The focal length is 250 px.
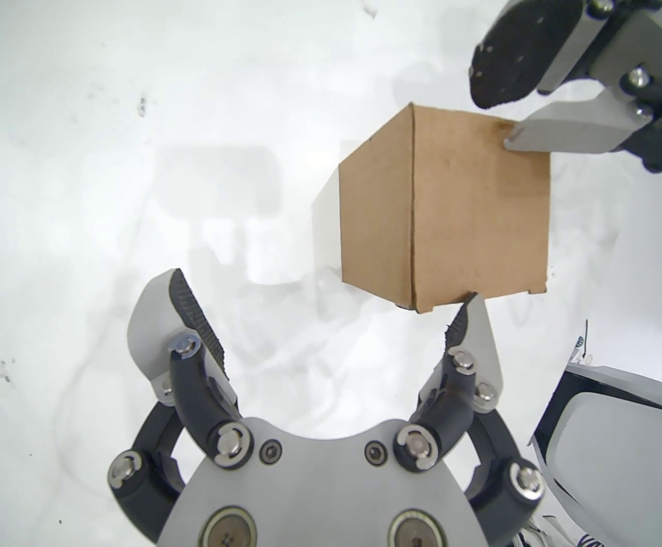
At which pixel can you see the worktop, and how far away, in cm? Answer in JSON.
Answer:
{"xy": [104, 156], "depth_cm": 12.7}

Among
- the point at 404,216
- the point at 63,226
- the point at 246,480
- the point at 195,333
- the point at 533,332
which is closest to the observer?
the point at 246,480

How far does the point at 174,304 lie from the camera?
8.1 cm

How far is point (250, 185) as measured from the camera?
0.493 ft

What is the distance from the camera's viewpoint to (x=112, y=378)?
0.467 ft

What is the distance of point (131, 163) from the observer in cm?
13.2

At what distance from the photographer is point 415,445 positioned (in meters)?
0.057

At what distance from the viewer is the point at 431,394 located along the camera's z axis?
0.074 meters

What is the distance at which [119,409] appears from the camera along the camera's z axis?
14.5 cm

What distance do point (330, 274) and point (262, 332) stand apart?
0.195ft

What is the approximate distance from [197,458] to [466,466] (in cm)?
25.1

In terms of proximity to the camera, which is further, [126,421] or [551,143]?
[126,421]

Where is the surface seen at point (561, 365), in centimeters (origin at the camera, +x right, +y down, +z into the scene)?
(26.9, 9.5, 26.0)

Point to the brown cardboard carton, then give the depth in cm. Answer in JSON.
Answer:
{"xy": [445, 206], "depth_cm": 9.9}

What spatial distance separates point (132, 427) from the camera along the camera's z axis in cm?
14.9

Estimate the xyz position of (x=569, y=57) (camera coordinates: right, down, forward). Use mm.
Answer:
(113, -102, 97)

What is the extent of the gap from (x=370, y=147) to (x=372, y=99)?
7.4 cm

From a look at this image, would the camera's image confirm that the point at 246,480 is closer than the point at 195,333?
Yes

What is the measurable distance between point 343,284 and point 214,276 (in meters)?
0.085
